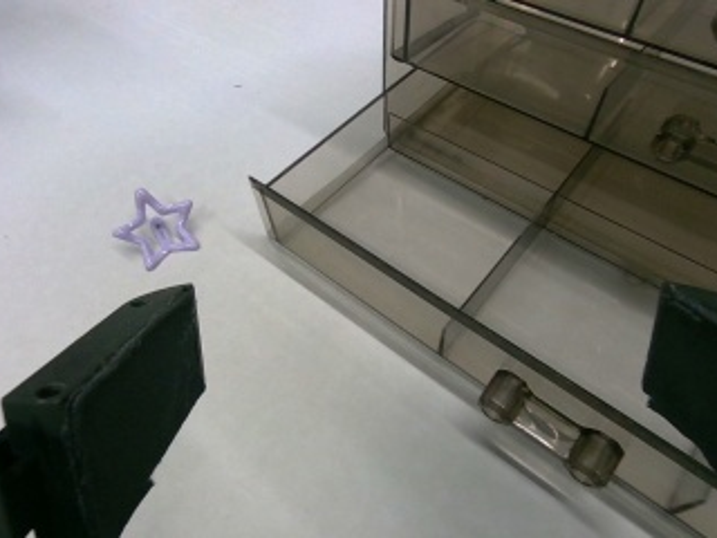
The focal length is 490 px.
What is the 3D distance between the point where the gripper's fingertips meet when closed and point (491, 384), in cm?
3.5

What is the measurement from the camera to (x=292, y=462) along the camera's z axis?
0.134 meters

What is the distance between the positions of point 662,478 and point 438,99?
15.1 centimetres

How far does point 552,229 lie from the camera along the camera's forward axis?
7.04 inches

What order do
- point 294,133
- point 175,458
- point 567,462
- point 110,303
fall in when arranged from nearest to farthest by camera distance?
point 567,462 → point 175,458 → point 110,303 → point 294,133

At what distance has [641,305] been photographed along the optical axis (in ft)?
0.521

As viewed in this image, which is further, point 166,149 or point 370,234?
point 166,149

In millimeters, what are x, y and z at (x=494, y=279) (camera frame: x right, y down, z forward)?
(46, 3, 163)

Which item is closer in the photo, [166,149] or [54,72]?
[166,149]

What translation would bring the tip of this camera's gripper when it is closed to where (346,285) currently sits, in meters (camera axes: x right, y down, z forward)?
(-0.017, -0.001, 0.053)

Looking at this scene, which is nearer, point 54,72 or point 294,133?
point 294,133

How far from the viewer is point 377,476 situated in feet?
0.429

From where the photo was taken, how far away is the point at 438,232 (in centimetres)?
18.3

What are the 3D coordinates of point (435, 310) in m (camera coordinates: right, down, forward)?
(0.021, 0.011, 0.131)

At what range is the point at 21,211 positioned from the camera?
0.649 feet

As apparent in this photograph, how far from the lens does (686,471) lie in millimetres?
102

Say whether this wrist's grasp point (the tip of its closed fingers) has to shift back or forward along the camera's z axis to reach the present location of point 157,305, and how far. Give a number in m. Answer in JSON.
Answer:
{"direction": "back", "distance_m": 0.035}

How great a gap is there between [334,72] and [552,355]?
179 mm

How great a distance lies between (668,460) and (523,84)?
0.115 m

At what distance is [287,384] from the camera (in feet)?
0.485

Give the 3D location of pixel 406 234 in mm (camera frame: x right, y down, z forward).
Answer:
(18, -13, 182)

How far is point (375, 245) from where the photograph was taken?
0.180m

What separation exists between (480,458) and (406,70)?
138mm

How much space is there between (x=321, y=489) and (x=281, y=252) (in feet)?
0.276

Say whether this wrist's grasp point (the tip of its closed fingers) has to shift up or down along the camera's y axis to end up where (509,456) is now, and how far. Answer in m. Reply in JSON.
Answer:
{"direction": "down", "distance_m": 0.045}

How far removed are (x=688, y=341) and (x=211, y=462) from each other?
11.8 centimetres

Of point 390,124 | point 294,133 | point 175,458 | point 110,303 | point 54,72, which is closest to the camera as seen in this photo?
point 175,458
